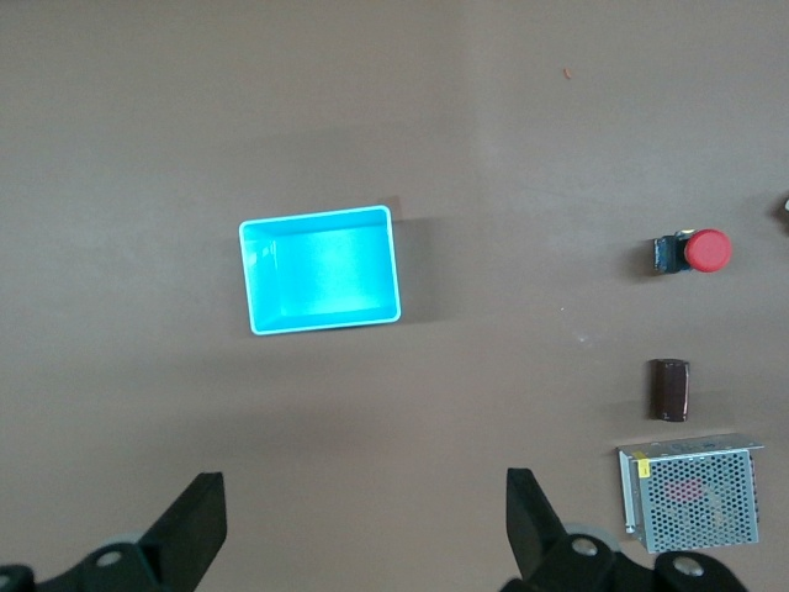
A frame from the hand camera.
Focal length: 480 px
Q1. The red button at (708, 249) — depth? Give it in cm. No need to be exact. Say it as you would aloud.
A1. forty-two centimetres

Q2. Quick check: width of the red button at (708, 249)? Give it in cm. No need to be exact. Say it as you would aloud.
A2. four centimetres

Q3. What's the distance between the red button at (708, 249) and the teal bin at (318, 270)? Give it in cm. No need to be exact. Say it as you would aloud.
A3. thirty-eight centimetres

